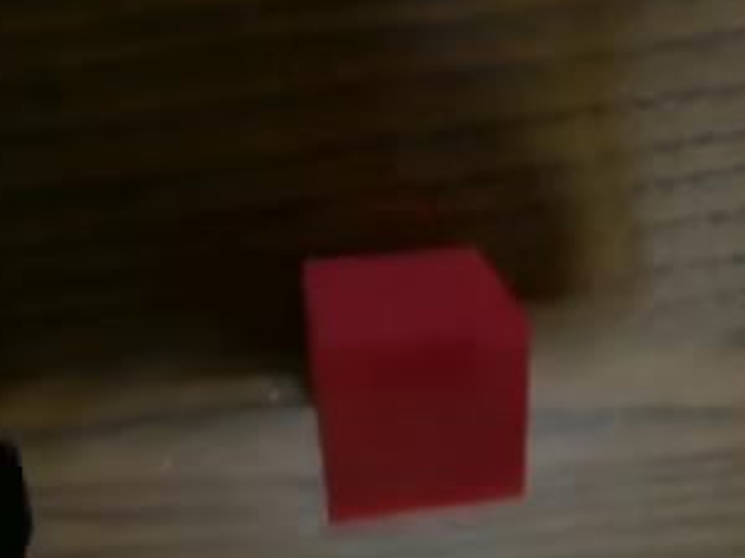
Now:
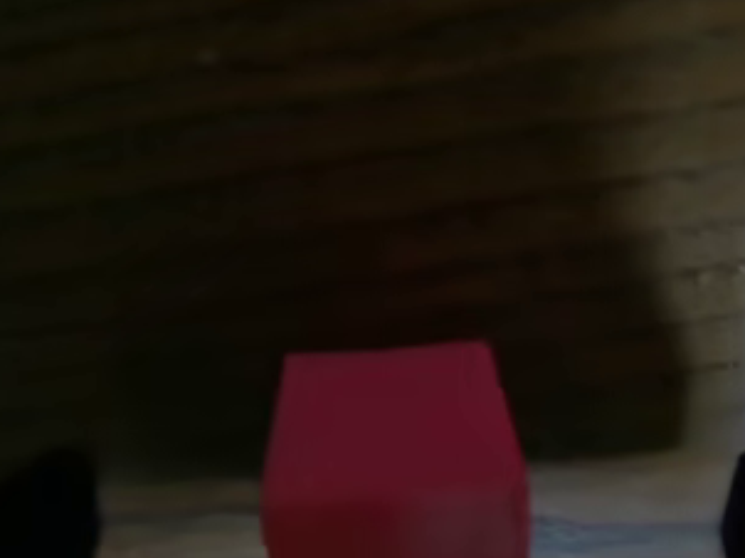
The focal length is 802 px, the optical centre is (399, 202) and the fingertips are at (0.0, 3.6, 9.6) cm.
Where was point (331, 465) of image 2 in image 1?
[369, 317]
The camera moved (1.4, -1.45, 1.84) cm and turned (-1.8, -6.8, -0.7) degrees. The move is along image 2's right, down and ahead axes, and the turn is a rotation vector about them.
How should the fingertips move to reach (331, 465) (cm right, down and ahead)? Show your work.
Match in image 1: (369, 317)
Lens distortion: small
With the camera's turn undone = (369, 317) rotated by (1.8, 6.8, 0.7) degrees = (463, 292)
Parallax in y = 292 - 465 = -173 px
Pixels from centre = 292 - 202 = 90 px
Depth = (focal length * move down - pixels from centre * move ahead) / parallax = (802 * (-1.45) - 90 * 1.84) / (-173) = (-1162.9 - 165.6) / (-173) = -1328.5 / (-173) = 7.7 cm
Right of the camera = (x - centre x) * depth / focal length = (331 - 399) * 7.7 / 802 = -0.7 cm
Down from the camera = (y - centre y) * depth / focal length = (465 - 202) * 7.7 / 802 = 2.5 cm
Offset = (right, down, depth) - fingertips = (-0.7, 2.5, 7.7) - (0.0, 3.6, 9.6) = (-0.7, -1.1, -1.9) cm
If I closed now, would that point be between the fingertips? no
